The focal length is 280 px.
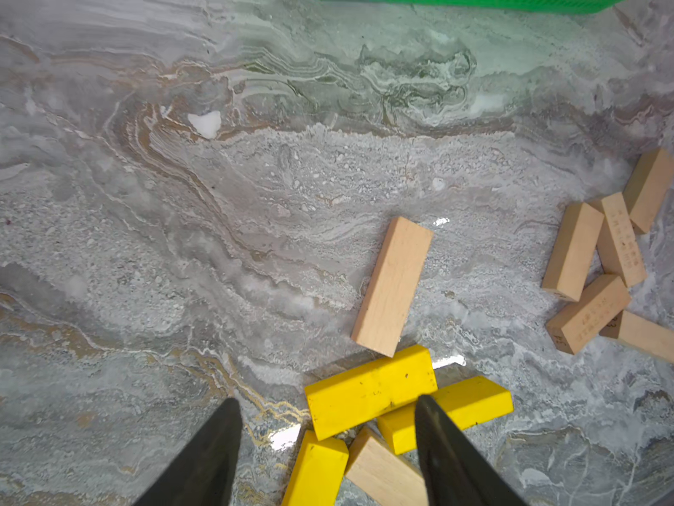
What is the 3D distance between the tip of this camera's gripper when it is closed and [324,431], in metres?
0.11

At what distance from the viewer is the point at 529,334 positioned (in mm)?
243

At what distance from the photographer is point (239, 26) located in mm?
197

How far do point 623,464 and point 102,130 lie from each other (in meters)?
0.48

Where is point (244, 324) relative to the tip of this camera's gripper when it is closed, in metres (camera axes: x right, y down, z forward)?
(-0.059, -0.004, 0.094)

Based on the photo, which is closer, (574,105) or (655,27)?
(574,105)

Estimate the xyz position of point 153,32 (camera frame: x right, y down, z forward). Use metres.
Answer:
(-0.123, -0.138, 0.184)

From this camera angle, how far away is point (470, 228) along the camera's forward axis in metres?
0.23

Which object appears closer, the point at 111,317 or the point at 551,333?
the point at 111,317

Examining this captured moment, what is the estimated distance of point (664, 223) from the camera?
0.28 meters

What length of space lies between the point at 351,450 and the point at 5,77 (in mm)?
314

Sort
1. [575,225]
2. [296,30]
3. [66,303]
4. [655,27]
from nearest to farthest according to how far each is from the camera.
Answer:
[66,303] → [296,30] → [575,225] → [655,27]

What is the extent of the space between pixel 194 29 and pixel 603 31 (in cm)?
36.6

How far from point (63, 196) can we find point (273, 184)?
0.418 feet

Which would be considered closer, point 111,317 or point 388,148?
point 111,317

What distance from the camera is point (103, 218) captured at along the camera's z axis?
17.3cm

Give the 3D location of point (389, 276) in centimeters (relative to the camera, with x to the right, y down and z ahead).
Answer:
(3.7, 1.5, 20.2)

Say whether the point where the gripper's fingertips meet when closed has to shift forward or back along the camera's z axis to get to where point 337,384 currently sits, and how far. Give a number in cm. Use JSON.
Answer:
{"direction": "forward", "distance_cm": 9.3}

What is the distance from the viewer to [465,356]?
0.751ft

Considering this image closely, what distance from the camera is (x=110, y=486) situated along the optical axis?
169 millimetres

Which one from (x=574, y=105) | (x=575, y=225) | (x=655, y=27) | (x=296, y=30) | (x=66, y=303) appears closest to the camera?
(x=66, y=303)

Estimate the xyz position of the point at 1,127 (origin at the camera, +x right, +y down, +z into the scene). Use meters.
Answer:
(-0.201, -0.070, 0.162)

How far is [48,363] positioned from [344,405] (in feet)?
0.59

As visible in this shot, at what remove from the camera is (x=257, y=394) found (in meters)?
0.19

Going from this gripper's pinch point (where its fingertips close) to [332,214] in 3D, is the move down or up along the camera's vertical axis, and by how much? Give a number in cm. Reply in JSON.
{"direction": "up", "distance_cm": 7.5}

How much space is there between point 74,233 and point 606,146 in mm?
432

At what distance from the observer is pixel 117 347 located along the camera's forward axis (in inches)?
6.77
